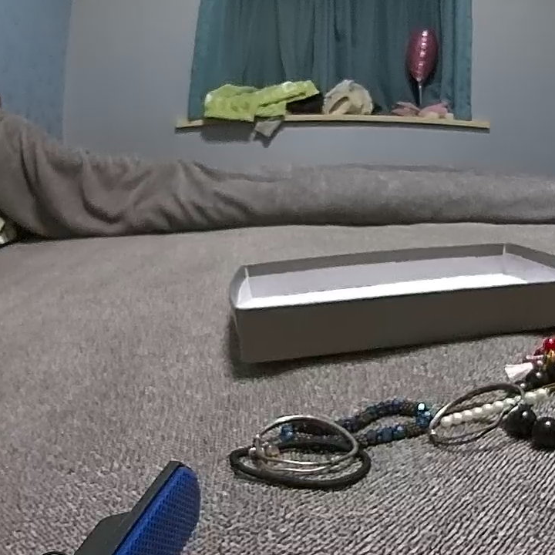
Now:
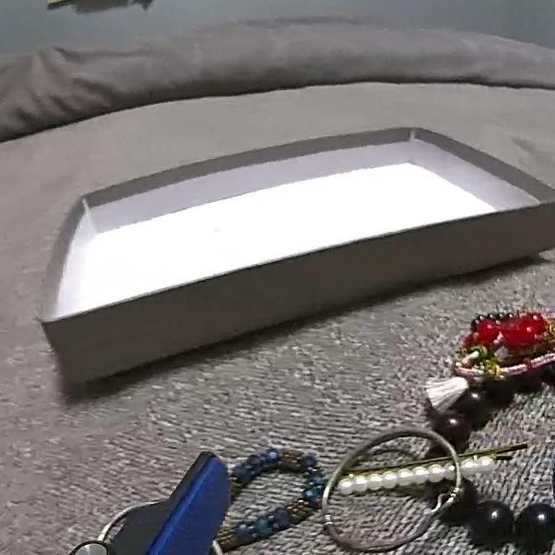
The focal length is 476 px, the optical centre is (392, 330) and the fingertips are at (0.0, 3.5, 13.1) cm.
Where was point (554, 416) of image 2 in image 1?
out of view
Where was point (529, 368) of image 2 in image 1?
out of view
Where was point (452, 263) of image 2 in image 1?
[529, 321]
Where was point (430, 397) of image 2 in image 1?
[507, 373]
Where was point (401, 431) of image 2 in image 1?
[486, 388]
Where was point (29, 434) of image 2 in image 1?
[201, 387]
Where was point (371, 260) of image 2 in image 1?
[470, 310]
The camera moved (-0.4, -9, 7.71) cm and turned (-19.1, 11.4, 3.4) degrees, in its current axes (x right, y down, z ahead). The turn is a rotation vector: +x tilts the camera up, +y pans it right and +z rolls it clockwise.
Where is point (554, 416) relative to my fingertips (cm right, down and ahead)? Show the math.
In image 1: out of view, so can't triangulate
Depth by eye ≈ 17.7 cm
Right of the camera ≈ 6.4 cm
Down from the camera ≈ 3.4 cm
Offset = (right, down, depth) - fingertips = (6.4, 3.4, 17.7) - (0.0, 3.5, 13.1) = (6.4, -0.1, 4.6) cm
Would the fingertips close on that exact spot? no
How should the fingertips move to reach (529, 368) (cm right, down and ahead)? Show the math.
In image 1: out of view, so can't triangulate
Depth by eye ≈ 17.7 cm
Right of the camera = (x - centre x) × depth / focal length = (529 - 392) × 17.7 / 476 = 5.1 cm
Down from the camera = (y - centre y) × depth / focal length = (368 - 330) × 17.7 / 476 = 1.4 cm
Offset = (right, down, depth) - fingertips = (5.1, 1.4, 17.7) - (0.0, 3.5, 13.1) = (5.1, -2.1, 4.6) cm
Would the fingertips close on that exact spot? no
